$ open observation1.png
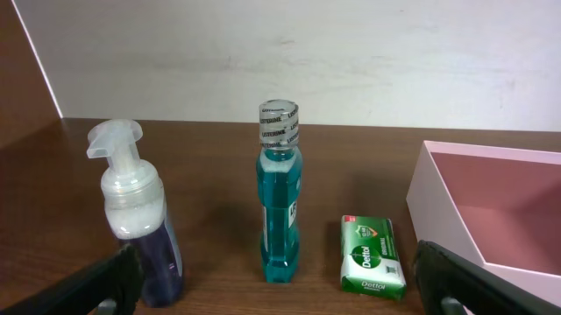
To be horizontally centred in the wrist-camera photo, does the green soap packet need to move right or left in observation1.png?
Left.
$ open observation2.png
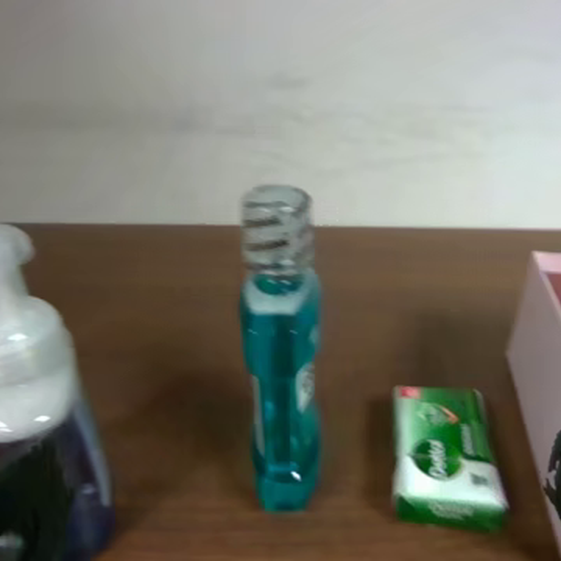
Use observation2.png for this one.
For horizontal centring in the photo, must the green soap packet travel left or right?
Left.
